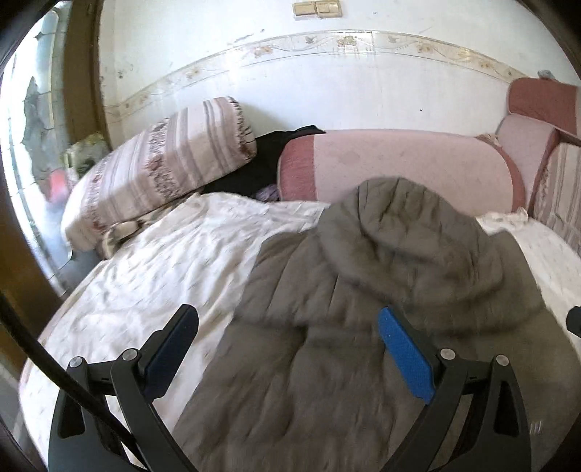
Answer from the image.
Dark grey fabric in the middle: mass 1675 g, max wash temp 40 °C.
Operator: For this image, determine the depth of the spot at (207, 201). Tell me briefly.
Robot: The camera is 0.612 m from the spot at (207, 201).
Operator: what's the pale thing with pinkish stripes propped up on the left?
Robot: It's a pillow or cushion with a striped pattern.
Operator: Figure out whether the spot at (124, 245) or the spot at (215, 359) is nearer the camera. Tell me briefly.
Robot: The spot at (215, 359) is the nearer one.
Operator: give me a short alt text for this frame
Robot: A gripper reaches toward a heap of dark grey fabric on a bed.
Operator: Give me the range from the camera to the point at (399, 276). Tell me briefly.
Robot: Approximately 0.235 m.
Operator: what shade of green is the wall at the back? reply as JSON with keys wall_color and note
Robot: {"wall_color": "white", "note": "the wall is not green"}
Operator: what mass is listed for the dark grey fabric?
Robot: The listed mass is 1675 g.
